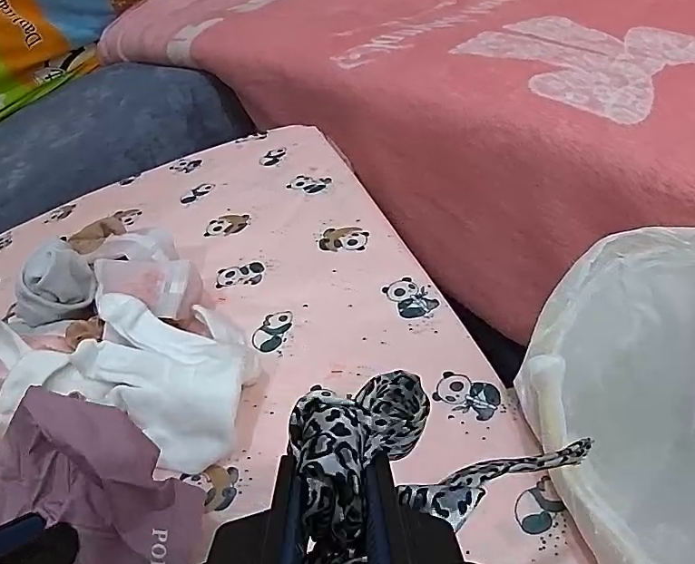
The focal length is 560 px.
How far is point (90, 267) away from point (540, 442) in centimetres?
29.8

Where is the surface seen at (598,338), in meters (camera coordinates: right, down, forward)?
(0.156, 0.032, 0.324)

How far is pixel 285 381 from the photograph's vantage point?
305 millimetres

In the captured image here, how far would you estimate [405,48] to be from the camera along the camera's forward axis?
0.536m

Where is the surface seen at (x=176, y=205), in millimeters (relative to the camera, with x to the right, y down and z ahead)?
(-147, -68, 471)

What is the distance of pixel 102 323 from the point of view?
1.067 feet

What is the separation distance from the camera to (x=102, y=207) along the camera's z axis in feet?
1.648

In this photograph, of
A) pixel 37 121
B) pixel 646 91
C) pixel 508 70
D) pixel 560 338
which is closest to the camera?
pixel 560 338

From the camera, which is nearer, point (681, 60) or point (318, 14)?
point (681, 60)

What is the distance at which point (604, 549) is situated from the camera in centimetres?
18.6

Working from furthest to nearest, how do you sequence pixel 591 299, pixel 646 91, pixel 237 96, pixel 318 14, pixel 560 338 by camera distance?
pixel 237 96 → pixel 318 14 → pixel 646 91 → pixel 591 299 → pixel 560 338

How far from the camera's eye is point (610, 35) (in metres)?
0.516

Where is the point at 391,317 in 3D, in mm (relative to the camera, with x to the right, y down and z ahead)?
(26, 21, 326)

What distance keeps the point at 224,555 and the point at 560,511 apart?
0.611 ft

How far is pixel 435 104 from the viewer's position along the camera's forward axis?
466mm

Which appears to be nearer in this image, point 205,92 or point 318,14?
point 318,14

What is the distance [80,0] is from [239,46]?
483mm

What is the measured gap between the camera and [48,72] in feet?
3.068

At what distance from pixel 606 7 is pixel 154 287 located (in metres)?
0.618

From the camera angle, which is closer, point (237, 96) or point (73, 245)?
point (73, 245)

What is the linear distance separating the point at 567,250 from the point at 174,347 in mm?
305

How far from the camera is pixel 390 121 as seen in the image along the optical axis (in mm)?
513

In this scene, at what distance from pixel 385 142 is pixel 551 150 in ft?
0.612
